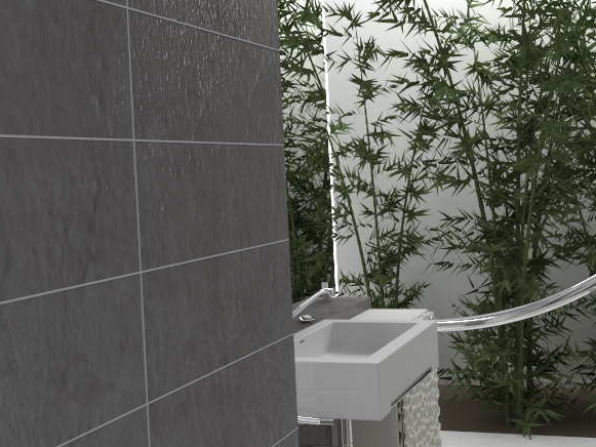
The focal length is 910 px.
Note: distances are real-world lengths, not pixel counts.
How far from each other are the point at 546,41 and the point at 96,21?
5.61 m

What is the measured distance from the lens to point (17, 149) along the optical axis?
762 millimetres

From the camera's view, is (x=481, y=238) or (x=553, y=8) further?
(x=481, y=238)

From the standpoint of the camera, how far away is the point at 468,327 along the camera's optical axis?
397 cm

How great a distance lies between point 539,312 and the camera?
3814 mm

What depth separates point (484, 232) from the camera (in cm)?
547

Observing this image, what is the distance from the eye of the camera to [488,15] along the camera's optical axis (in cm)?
618

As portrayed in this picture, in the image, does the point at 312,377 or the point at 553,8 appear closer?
the point at 312,377

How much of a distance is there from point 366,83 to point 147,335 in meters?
4.65

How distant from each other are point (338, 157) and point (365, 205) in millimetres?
554

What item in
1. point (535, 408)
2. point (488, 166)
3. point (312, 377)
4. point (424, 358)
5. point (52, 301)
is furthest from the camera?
point (488, 166)

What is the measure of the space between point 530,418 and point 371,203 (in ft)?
6.83

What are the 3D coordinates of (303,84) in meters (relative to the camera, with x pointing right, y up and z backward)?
(0.02, 0.51, -3.30)

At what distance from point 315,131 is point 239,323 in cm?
232

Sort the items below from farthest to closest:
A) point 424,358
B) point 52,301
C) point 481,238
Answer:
point 481,238 > point 424,358 > point 52,301

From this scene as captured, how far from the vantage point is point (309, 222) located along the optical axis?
3.33 metres

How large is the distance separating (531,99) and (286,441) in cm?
473

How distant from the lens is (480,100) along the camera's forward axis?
5.64 meters

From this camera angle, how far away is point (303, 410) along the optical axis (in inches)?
95.4

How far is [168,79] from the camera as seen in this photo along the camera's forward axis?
989 millimetres

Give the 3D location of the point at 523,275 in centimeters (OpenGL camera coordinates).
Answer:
(130, -30, -518)

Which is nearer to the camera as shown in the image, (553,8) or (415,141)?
(553,8)

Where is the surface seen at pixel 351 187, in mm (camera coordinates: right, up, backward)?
(392, 267, -6643)
